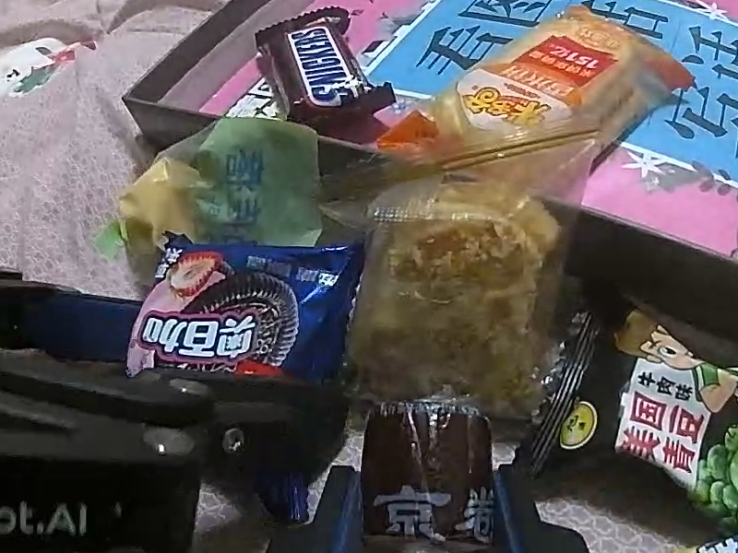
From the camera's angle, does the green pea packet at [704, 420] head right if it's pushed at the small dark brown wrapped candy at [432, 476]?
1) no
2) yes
1)
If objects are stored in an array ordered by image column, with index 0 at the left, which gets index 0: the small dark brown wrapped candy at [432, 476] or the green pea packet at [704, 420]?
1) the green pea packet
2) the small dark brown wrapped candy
2)
